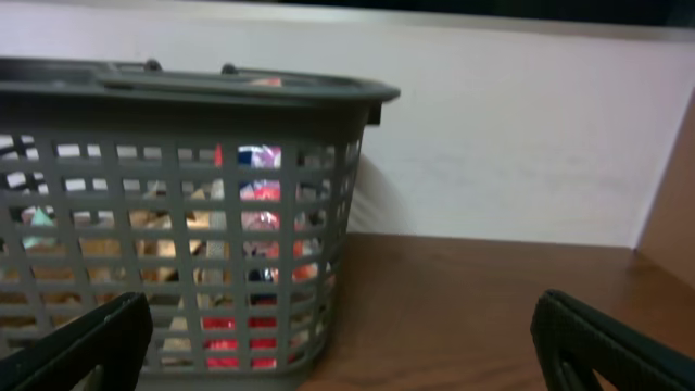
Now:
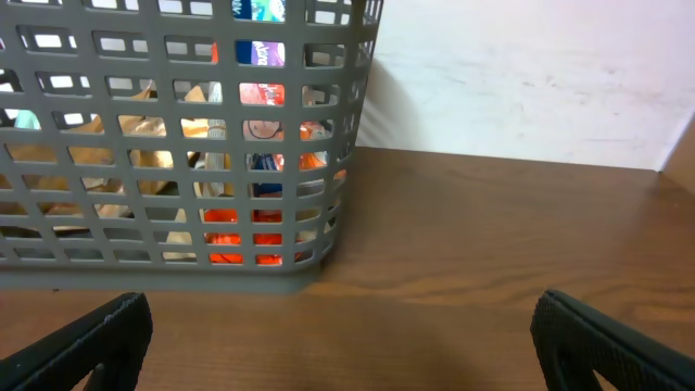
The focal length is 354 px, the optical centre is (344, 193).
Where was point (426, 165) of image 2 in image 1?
[414, 250]
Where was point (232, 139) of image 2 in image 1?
[233, 258]
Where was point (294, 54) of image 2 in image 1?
[288, 189]
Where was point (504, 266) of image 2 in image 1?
[492, 357]
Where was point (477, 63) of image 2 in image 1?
[454, 157]
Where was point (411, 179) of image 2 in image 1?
[399, 266]
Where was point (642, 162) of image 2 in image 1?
[617, 239]
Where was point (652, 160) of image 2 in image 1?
[626, 237]
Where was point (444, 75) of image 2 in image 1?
[426, 167]
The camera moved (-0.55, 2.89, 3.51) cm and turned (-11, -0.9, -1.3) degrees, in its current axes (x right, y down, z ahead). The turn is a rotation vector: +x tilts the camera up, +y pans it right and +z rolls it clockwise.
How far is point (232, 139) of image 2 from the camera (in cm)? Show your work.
Match in image 1: (233, 258)
Lens distortion: small
Without the rotation = (233, 258) rotated by (11, 0.9, 1.3) degrees = (240, 187)
Disparity in y = 187 - 139 = 48 px
Pixels from centre = 187 - 193 = -6 px
Depth = (focal length * move down - pixels from centre * move ahead) / disparity = (354 * 2.89 - (-6) * 3.51) / 48 = (1023.06 - (-21.06)) / 48 = 1044.12 / 48 = 21.8 cm
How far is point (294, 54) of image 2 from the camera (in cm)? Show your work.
Match in image 1: (288, 189)
Lens distortion: small
Without the rotation = (288, 189) rotated by (11, 0.9, 1.3) degrees = (293, 119)
Disparity in y = 119 - 54 = 65 px
Pixels from centre = 119 - 193 = -74 px
Depth = (focal length * move down - pixels from centre * move ahead) / disparity = (354 * 2.89 - (-74) * 3.51) / 65 = (1023.06 - (-259.74)) / 65 = 1282.8 / 65 = 19.7 cm
